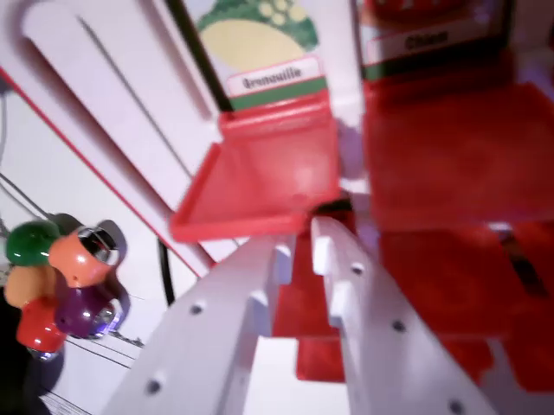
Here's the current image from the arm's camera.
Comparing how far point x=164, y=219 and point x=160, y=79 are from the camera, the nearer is point x=160, y=79.
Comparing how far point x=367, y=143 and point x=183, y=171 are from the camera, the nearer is point x=367, y=143.
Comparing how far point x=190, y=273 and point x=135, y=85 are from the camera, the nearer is point x=135, y=85.
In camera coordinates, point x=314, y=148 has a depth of 5.3 centimetres.
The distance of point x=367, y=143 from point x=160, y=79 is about 4.4 centimetres.
